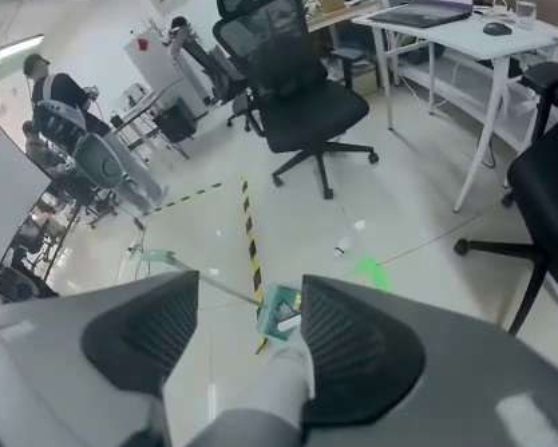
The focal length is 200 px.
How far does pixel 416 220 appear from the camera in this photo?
90.0 cm

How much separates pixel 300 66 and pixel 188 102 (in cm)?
234.2

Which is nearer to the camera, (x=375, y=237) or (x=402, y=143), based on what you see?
(x=375, y=237)

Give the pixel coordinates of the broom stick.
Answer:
(222, 285)

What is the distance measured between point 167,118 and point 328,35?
7.941ft

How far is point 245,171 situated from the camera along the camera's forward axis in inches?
60.94

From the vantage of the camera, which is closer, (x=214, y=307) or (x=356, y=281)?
(x=356, y=281)

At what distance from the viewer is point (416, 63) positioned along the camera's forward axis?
1161 mm

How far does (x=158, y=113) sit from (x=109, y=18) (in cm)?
187.3

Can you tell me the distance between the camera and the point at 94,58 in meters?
1.709

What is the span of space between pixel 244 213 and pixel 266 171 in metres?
0.371

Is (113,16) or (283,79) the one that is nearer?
(283,79)

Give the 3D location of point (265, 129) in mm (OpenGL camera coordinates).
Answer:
(-60, 466, -927)

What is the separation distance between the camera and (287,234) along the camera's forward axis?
1.129 metres

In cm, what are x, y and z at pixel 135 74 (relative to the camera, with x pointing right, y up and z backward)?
(-226.6, 229.8, -214.4)

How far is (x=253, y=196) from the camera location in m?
1.377

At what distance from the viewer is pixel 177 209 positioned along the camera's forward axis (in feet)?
5.313

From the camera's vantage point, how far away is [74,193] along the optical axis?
2005 mm
